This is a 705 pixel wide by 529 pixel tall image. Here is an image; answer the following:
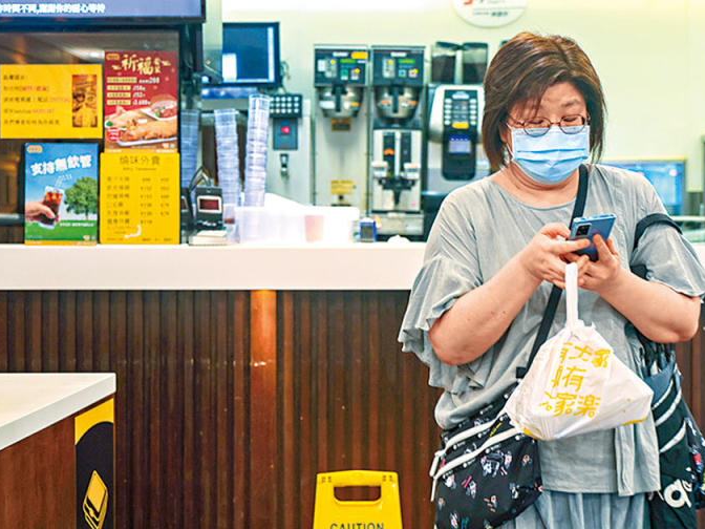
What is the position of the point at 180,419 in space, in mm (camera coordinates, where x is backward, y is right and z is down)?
(-2771, -555, 502)

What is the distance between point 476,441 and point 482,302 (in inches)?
8.9

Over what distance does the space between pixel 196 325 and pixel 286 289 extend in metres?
0.32

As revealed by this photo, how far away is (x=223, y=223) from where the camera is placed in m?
3.08

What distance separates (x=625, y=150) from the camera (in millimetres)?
6246

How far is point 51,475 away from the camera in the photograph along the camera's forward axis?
5.25 feet

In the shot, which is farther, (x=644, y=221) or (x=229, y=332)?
(x=229, y=332)

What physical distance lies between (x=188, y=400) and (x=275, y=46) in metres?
3.45

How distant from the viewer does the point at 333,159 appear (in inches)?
242

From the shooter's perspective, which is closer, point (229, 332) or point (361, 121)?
point (229, 332)

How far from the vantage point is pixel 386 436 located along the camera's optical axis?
107 inches

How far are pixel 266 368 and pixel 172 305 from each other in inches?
14.5

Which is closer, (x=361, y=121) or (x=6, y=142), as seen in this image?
(x=6, y=142)

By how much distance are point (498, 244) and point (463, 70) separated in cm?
460

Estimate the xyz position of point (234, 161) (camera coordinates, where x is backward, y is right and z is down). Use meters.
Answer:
(-3.29, -0.45, -0.40)

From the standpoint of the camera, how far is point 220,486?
275 centimetres

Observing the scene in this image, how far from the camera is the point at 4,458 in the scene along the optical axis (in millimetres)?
1426

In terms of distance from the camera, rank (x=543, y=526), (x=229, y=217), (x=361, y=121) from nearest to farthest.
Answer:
(x=543, y=526), (x=229, y=217), (x=361, y=121)

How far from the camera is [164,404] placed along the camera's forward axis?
277 cm

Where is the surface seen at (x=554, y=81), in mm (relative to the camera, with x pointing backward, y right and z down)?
(-1349, 324, -293)

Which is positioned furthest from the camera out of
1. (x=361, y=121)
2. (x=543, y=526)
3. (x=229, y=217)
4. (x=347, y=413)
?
(x=361, y=121)

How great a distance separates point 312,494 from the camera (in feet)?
8.93

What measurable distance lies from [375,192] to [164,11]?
9.41ft
